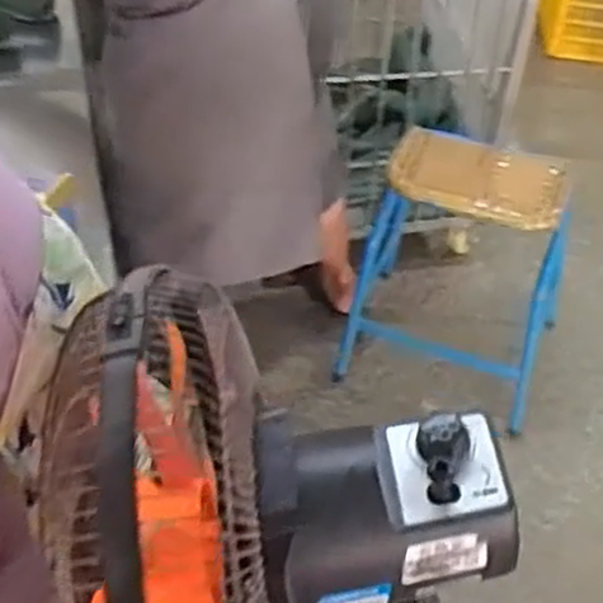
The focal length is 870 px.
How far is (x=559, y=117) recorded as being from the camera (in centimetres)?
268.2

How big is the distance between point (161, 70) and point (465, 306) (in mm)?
1026

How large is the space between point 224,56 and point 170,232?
0.273 m

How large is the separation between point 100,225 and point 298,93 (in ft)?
1.083

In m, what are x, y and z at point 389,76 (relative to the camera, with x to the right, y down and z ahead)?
(0.176, -0.442, 1.698)

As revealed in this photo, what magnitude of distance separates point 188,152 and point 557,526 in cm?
95.6

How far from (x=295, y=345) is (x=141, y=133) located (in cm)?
79.0

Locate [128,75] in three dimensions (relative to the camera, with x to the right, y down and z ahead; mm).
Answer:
(-207, -283, 1138)

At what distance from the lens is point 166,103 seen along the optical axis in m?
1.173

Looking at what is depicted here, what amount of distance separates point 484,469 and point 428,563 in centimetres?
6.4

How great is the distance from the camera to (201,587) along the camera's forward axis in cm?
51.9

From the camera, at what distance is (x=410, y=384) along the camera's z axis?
1899 millimetres

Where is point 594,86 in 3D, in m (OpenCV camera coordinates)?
(0.960, -0.705, 2.718)

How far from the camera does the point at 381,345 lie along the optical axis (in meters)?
1.958

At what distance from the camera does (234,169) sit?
1.241 metres

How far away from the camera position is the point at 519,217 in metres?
1.416

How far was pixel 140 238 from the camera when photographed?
4.224 ft

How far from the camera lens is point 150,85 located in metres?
1.155
